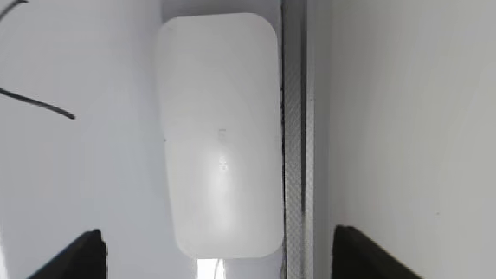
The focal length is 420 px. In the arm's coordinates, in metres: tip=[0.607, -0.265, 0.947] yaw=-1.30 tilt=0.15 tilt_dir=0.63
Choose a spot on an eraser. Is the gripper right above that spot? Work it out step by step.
Eraser: at (221, 136)
Spot straight below the gripper: (223, 155)
Gap right in the image: about -0.001 m
Gap up in the image: about 0.011 m
Image right, in the arm's axes = (cos(yaw), sin(yaw)) = (cos(-1.30), sin(-1.30)) = (0.267, -0.964)
Image up, in the arm's axes = (-sin(yaw), cos(yaw)) = (0.964, 0.267)
Move = gap right * image right + gap up * image up = -0.001 * (0.267, -0.964) + 0.011 * (0.964, 0.267) = (0.010, 0.004) m
Goal = tip + move = (0.607, -0.265) + (0.010, 0.004) = (0.617, -0.261) m
Length of the move = sqrt(0.010^2 + 0.004^2) = 0.011 m
Lined up (within 0.02 m)? 0.011 < 0.02, so yes
